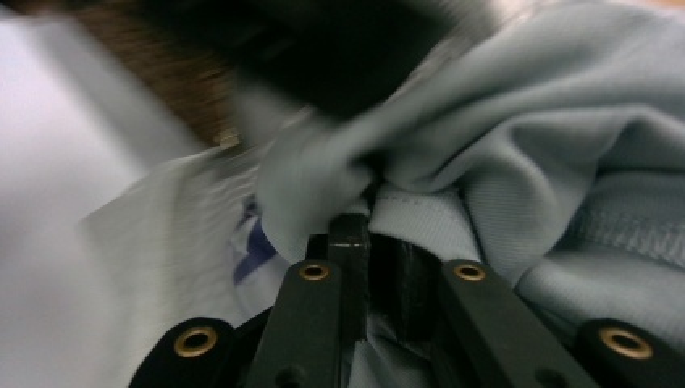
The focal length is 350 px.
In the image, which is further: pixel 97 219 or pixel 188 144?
pixel 188 144

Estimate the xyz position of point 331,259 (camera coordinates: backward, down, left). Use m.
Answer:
(-0.075, 0.014, 0.002)

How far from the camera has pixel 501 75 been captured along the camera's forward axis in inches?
3.01

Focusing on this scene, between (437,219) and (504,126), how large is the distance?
0.02m

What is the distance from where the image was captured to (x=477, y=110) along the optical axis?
0.247 feet

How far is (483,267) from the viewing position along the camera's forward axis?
6.9 centimetres

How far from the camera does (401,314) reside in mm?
77

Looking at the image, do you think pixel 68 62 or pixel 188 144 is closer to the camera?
pixel 188 144

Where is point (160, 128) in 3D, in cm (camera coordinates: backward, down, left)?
(-19.8, -3.7, 10.3)

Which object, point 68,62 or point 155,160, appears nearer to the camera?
point 155,160

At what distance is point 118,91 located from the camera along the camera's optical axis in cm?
21.7

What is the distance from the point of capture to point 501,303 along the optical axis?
0.194 feet

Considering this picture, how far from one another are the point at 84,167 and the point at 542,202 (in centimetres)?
20.4

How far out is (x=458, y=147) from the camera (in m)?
0.08

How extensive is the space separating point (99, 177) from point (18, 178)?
4.0 cm

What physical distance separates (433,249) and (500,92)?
3.7cm

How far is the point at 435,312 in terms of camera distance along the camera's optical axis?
0.248 feet
